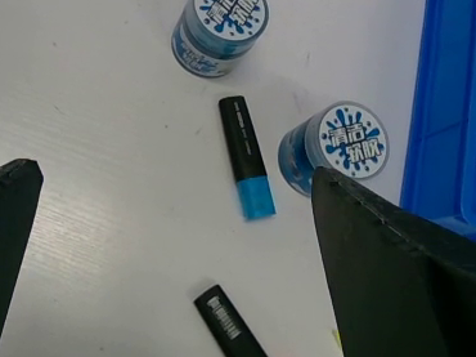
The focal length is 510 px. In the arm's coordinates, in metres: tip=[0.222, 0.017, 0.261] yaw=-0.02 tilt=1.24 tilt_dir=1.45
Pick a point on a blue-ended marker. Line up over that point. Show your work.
Blue-ended marker: pixel (239, 135)
Where the gripper would land: (95, 250)
Gap right in the picture ≈ 0.111 m
Gap up in the picture ≈ 0.095 m
Picture right, in the arm's axes = (cos(yaw), sin(yaw)) = (cos(-0.02), sin(-0.02)) = (1.000, -0.020)
Picture up, in the arm's axes = (-sin(yaw), cos(yaw)) = (0.020, 1.000)
Move = gap right × picture right + gap up × picture up = 0.111 × (1.000, -0.020) + 0.095 × (0.020, 1.000) = (0.113, 0.093) m
New position = tip + move = (0.222, 0.017) + (0.113, 0.093) = (0.335, 0.110) m
Distance to move = √(0.113² + 0.093²) = 0.146 m
Lined up already (within 0.02 m)? 0.146 ≥ 0.02, so no
